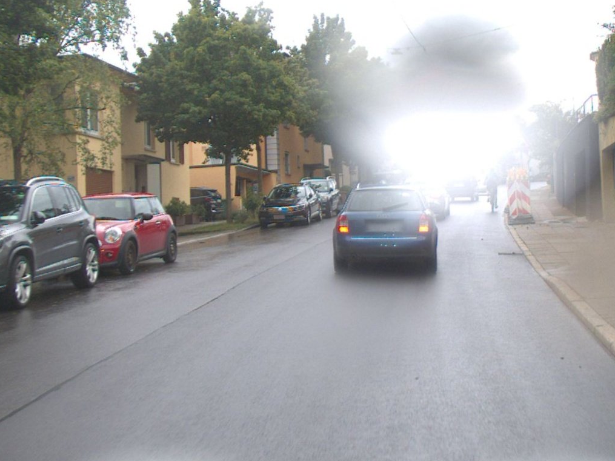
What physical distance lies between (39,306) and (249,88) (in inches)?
902

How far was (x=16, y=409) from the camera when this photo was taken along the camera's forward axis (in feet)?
22.0

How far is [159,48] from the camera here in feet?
120

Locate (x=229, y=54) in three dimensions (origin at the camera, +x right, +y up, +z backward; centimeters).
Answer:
(-286, 613, -3558)

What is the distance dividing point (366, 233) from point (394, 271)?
0.87m

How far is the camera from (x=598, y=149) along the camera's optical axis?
29.6 meters

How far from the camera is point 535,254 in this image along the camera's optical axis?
18.4 m

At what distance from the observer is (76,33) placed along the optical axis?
29.3 metres

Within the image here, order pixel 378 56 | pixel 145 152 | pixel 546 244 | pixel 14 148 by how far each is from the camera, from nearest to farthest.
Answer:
1. pixel 546 244
2. pixel 14 148
3. pixel 145 152
4. pixel 378 56

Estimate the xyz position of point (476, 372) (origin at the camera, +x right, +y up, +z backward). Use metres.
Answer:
(1.33, -1.06, -7.70)

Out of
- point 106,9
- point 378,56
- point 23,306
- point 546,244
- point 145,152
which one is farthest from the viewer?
point 378,56

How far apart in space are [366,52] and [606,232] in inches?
1731

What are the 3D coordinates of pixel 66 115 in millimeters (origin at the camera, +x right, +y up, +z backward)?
(-7800, 3561, -31925)

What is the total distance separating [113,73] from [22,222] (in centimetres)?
2185

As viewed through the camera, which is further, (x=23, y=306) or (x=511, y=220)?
(x=511, y=220)

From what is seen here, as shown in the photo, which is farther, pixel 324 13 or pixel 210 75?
pixel 324 13

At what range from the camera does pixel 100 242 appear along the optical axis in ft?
52.2

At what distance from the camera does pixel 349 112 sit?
5512cm

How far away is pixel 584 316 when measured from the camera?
10464mm

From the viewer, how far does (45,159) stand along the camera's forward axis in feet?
97.2

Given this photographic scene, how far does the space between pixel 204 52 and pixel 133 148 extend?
6.02 m

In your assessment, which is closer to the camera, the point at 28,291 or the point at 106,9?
the point at 28,291

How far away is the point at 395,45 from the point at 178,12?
35.6 feet
